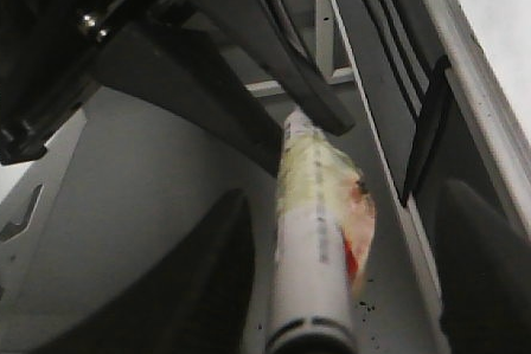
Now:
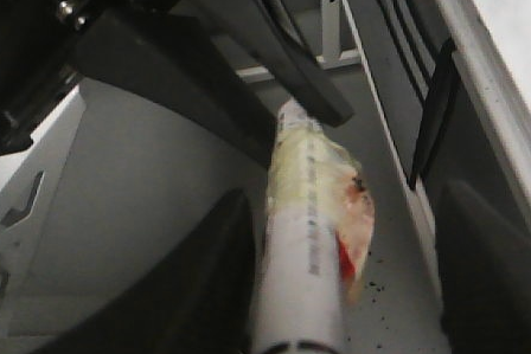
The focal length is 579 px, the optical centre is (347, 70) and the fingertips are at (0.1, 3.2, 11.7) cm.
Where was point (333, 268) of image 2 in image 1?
[340, 259]
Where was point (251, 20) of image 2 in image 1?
[263, 33]
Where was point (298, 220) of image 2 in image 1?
[307, 217]
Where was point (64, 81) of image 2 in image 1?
[82, 90]
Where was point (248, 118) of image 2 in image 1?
[256, 127]
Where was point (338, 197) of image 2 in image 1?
[343, 197]
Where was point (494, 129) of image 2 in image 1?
[486, 142]
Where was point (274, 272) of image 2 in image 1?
[288, 261]
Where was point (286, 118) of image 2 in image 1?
[293, 127]
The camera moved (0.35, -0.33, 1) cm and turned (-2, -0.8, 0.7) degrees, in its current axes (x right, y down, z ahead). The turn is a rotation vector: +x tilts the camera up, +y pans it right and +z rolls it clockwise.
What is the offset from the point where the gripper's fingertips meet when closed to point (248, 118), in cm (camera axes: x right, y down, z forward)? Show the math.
In image 1: (256, 127)
Lens distortion: small
Without the rotation = (256, 127) rotated by (2, 0.8, -0.7) degrees = (265, 108)
Shift in x = 265 − 248 = 17 px
Pixels from centre = 265 − 347 = -82 px
Depth = (focal length × move right − pixels from centre × move ahead) / shift = (579 × 0.35 − (-82) × 1) / 17 = (202.65 − (-82)) / 17 = 284.65 / 17 = 16.7 cm
Right of the camera = (x − centre x) × depth / focal length = (248 − 347) × 16.7 / 579 = -2.9 cm
Down from the camera = (y − centre y) × depth / focal length = (118 − 70) × 16.7 / 579 = 1.4 cm
Offset = (right, down, depth) − fingertips = (-2.9, 1.4, 16.7) − (0.1, 3.2, 11.7) = (-3.0, -1.8, 5.0) cm
Between the fingers? no
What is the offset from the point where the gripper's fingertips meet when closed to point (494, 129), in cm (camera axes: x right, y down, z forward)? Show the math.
In image 1: (486, 142)
Lens distortion: small
Without the rotation = (486, 142) rotated by (2, 0.8, -0.7) degrees = (495, 120)
Shift in y = 120 − 129 = -9 px, too small to triangulate
Depth ≈ 29.0 cm
Right of the camera = (x − centre x) × depth / focal length = (494 − 347) × 29.0 / 579 = 7.4 cm
Down from the camera = (y − centre y) × depth / focal length = (129 − 70) × 29.0 / 579 = 3.0 cm
Offset = (right, down, depth) − fingertips = (7.4, 3.0, 29.0) − (0.1, 3.2, 11.7) = (7.3, -0.2, 17.3) cm
Between the fingers? no
